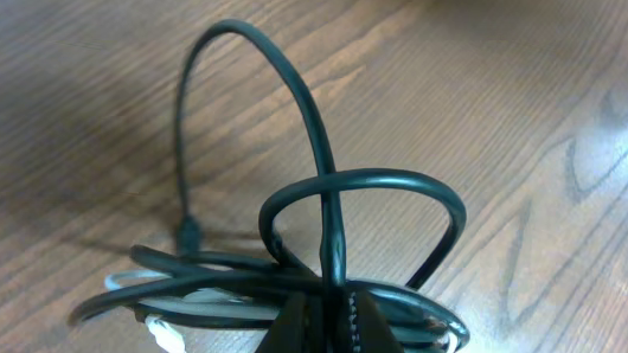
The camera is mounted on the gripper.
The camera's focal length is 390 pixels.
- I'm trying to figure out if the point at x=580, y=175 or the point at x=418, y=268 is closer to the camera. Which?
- The point at x=418, y=268
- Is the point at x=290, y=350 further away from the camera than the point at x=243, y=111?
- Nope
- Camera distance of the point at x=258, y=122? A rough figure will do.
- About 0.29m
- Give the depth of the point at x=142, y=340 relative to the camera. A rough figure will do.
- About 0.24m
